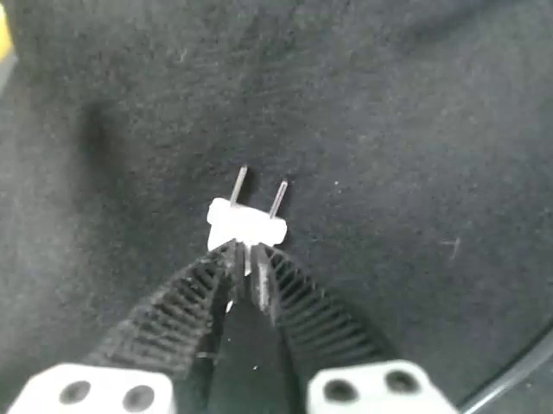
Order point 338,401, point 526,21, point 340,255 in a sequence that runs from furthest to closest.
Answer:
point 340,255
point 526,21
point 338,401

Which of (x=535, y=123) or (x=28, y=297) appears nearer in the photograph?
(x=535, y=123)

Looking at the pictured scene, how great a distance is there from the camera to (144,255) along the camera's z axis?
0.13m

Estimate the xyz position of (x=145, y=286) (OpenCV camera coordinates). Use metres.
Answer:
(-0.042, 0.028, 0.131)

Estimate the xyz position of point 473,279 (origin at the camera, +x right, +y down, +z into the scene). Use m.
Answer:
(0.060, 0.023, 0.117)

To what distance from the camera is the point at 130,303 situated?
0.13 meters

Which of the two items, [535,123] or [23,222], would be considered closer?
[535,123]

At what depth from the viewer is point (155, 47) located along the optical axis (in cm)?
10.7

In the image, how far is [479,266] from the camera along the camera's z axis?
116 mm

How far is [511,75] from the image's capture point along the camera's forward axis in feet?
0.33

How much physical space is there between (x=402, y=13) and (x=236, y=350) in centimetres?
11.4

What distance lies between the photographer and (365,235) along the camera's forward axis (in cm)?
11.7

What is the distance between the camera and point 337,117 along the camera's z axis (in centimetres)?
10.7

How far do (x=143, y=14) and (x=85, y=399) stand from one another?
0.302 ft

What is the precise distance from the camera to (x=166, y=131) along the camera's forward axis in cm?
11.4

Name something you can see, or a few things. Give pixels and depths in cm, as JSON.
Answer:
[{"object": "small white plug", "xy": [245, 222], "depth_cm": 11.9}]

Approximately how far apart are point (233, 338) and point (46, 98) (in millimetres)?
95
